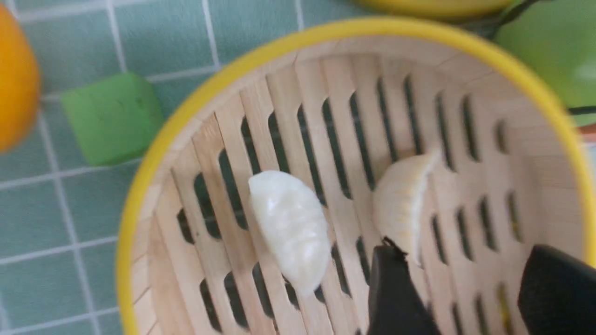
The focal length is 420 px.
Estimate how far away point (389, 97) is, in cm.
23.2
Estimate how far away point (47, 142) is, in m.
0.245
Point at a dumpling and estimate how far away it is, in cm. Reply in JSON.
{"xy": [286, 205], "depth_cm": 21.4}
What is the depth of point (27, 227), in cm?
24.9
